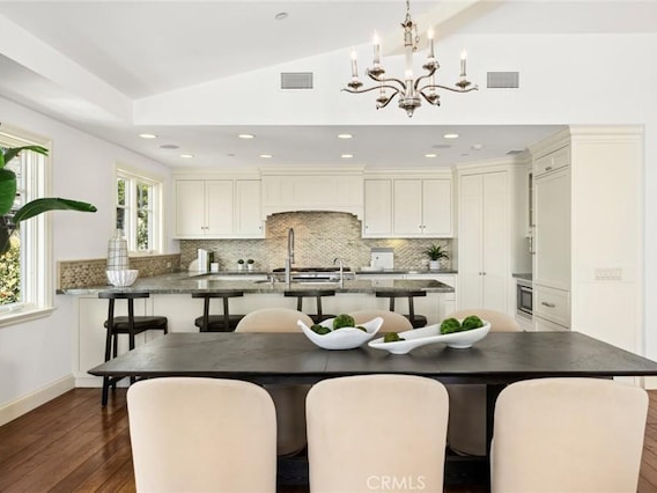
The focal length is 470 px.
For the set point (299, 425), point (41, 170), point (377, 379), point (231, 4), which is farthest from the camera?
point (41, 170)

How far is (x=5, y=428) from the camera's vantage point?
3.35 m

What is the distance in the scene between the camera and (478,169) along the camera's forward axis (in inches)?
239

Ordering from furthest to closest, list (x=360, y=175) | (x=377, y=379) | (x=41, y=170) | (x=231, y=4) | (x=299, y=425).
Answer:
(x=360, y=175) → (x=41, y=170) → (x=231, y=4) → (x=299, y=425) → (x=377, y=379)

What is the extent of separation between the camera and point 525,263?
586 centimetres

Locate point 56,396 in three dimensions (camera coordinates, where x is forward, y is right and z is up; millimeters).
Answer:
(4025, -2322, -1278)

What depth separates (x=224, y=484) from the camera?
1.62 meters

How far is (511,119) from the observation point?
4023mm

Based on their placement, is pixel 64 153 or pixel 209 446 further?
pixel 64 153

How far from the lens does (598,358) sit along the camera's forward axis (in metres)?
2.08

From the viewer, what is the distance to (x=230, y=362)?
6.71 ft

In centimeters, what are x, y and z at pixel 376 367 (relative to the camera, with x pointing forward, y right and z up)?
(192, 20, -50)

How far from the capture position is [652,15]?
3595mm

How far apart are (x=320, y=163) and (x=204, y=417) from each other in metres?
4.99

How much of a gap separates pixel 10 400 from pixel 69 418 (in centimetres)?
44

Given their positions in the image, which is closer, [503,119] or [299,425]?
[299,425]

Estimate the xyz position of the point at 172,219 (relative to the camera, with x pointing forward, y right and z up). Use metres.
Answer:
(6.68, -2.21, 0.39)

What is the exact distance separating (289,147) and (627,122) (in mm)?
3218

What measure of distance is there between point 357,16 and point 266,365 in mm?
2686

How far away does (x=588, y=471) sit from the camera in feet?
5.16

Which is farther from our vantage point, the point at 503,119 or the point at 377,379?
the point at 503,119

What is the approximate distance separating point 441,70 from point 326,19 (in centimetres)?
117

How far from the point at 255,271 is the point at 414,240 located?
2.38 m
